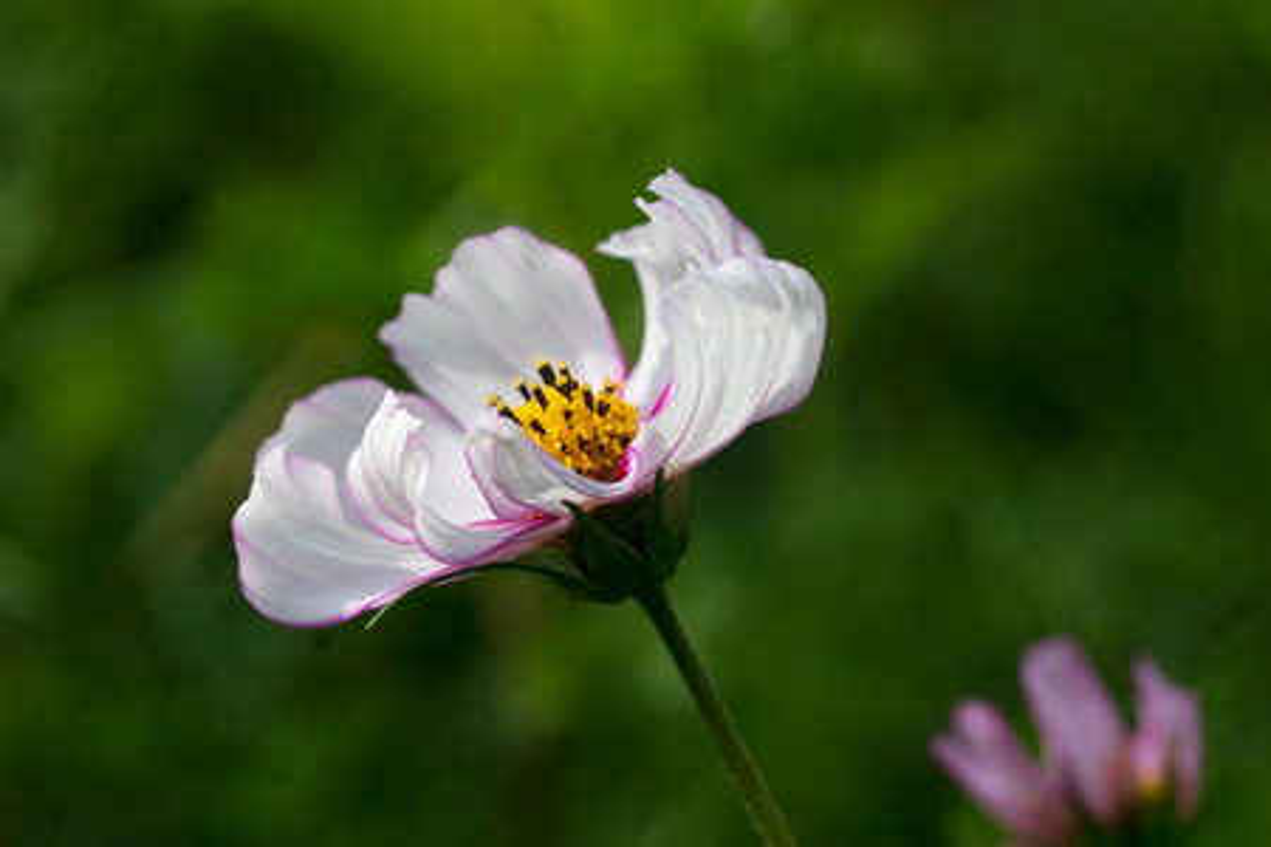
the pink-tinged petal at [501, 323] compared to the green sepal at [667, 526], nearer:
the green sepal
the pink-tinged petal at [501, 323] grip opening:
0.9 inches
the flower stem joint long side:
0.6 inches
